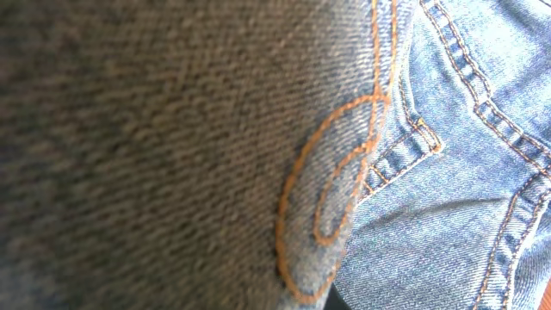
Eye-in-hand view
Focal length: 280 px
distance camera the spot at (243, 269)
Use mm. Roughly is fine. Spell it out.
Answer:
fifty-seven millimetres
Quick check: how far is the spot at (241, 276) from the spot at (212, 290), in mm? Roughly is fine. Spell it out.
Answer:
seven millimetres
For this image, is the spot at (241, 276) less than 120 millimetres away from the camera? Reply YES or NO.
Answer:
YES
